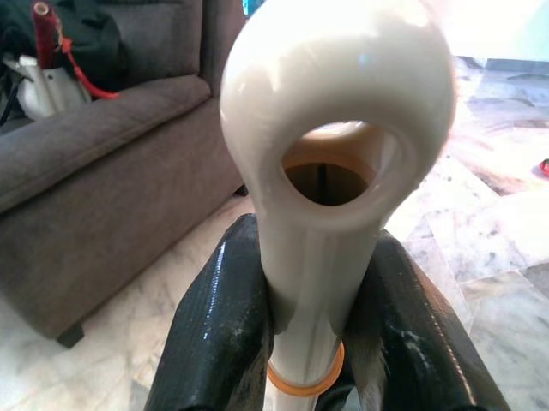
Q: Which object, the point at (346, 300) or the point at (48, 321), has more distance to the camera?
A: the point at (48, 321)
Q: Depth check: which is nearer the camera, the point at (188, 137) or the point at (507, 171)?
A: the point at (188, 137)
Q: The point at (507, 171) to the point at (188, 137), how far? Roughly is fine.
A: 119 cm
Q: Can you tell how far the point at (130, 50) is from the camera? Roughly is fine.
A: 87 cm
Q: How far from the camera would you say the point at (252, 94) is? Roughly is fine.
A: 6 cm
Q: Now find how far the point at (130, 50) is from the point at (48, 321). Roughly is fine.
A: 67 cm
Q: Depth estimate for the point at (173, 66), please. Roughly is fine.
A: 89 cm
